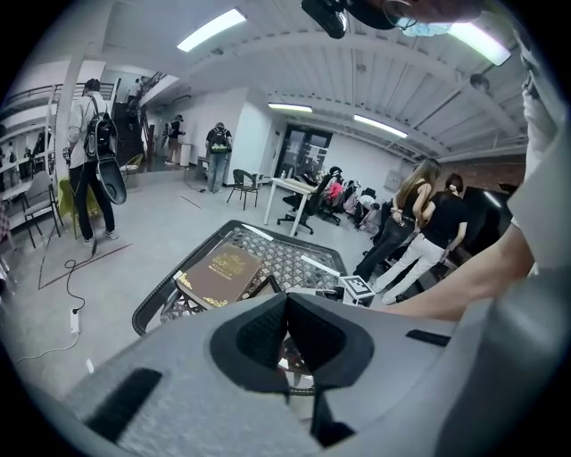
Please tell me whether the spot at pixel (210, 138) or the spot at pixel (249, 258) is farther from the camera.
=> The spot at pixel (210, 138) lies farther out.
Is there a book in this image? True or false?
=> true
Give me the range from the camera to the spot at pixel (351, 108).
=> Roughly 2.3 m.
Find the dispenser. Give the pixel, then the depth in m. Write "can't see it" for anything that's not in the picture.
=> can't see it
